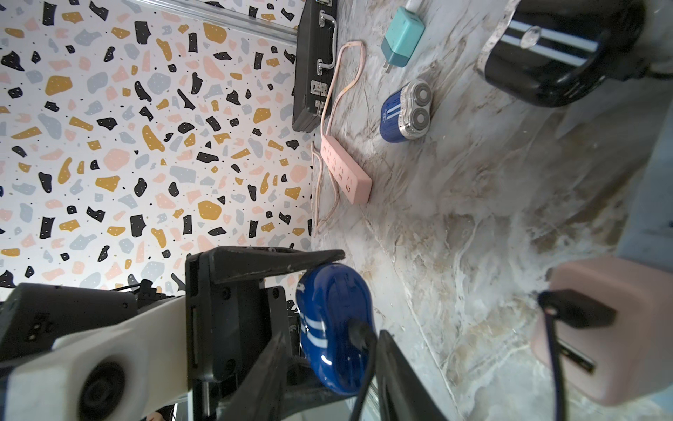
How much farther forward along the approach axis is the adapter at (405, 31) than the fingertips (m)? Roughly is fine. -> About 0.26 m.
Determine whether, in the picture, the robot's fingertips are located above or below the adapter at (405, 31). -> In the picture, the robot's fingertips are below the adapter at (405, 31).
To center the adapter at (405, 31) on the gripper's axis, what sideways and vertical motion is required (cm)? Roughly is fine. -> Go 8 cm right and 14 cm up.
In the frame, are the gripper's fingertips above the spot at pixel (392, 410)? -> Yes.
